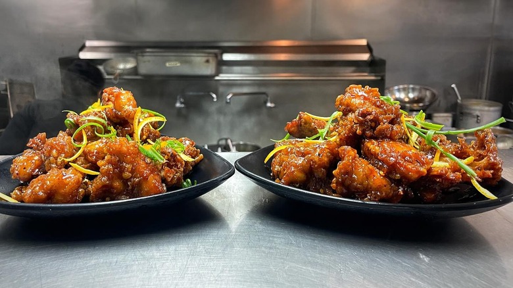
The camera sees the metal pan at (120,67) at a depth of 271 centimetres.
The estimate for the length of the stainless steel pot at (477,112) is 25 centimetres.
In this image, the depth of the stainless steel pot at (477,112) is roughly 258 centimetres.
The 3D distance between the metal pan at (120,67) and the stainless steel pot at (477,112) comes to 195 centimetres.
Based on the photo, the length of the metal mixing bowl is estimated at 30 centimetres.
